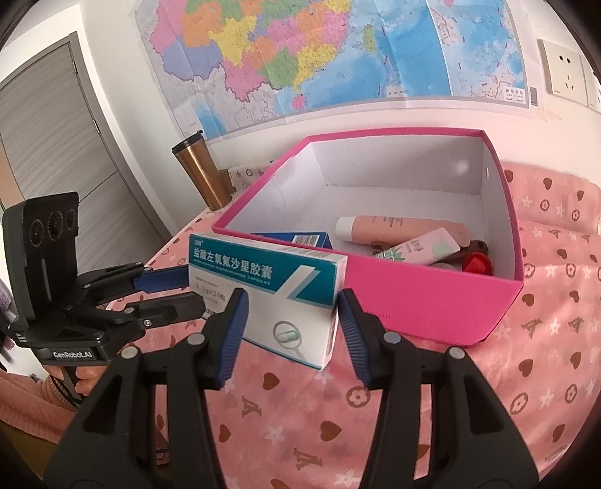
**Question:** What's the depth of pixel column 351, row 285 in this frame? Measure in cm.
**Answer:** About 17.7cm

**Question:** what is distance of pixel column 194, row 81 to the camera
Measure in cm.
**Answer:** About 48.3cm

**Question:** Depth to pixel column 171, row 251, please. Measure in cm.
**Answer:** About 47.4cm

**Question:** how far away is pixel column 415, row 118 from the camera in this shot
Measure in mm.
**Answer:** About 290mm

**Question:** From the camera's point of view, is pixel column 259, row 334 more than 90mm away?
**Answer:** Yes

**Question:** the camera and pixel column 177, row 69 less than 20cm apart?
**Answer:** No

